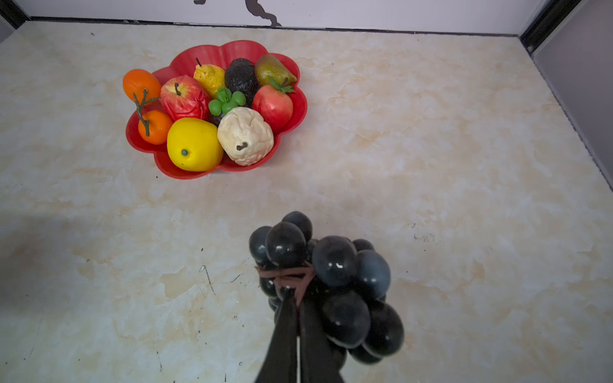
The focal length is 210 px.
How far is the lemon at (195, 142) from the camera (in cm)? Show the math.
True size ≈ 6.2 cm
Endpoints: (195, 118), (195, 171)
Apparent size = 171 - 118 = 53 px
Depth = focal length × true size / apparent size = 210 × 6.2 / 53 = 24.6 cm
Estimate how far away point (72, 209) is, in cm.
29.4
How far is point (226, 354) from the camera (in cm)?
22.1
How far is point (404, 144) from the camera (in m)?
0.331
